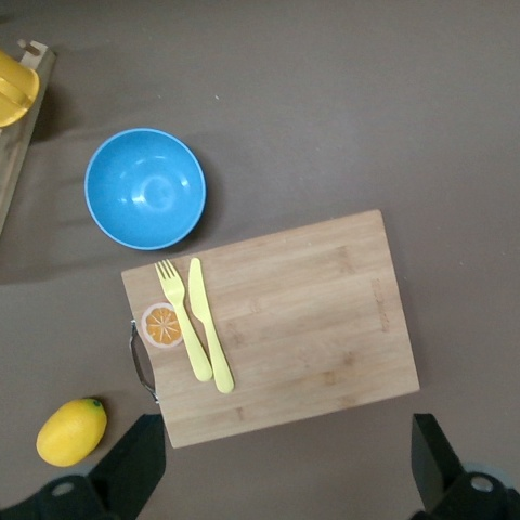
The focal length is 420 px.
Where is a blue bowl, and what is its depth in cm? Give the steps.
Position in the image: (144, 189)
Edge pixels: (138, 249), (153, 129)
Size in the image = sqrt((153 - 138)**2 + (249 - 129)**2) = 121 px
Physical size ~ 13.6 cm
Distance = focal length * physical size / size in the image = 420 * 13.6 / 121 = 47.2 cm
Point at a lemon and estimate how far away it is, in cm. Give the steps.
Position in the image: (72, 431)
Edge pixels: (54, 413), (92, 451)
Size in the image = sqrt((92 - 54)**2 + (451 - 413)**2) = 54 px
Physical size ~ 6.4 cm
Distance = focal length * physical size / size in the image = 420 * 6.4 / 54 = 49.8 cm
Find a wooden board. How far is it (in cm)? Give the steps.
Position in the image: (274, 325)
Edge pixels: (149, 358), (400, 300)
Size in the image = sqrt((400 - 149)**2 + (358 - 300)**2) = 258 px
Physical size ~ 32.2 cm
Distance = focal length * physical size / size in the image = 420 * 32.2 / 258 = 52.4 cm
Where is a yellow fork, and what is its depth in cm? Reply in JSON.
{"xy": [182, 322], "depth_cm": 51.4}
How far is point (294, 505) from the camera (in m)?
0.561
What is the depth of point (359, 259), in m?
0.516
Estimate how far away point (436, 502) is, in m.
0.112
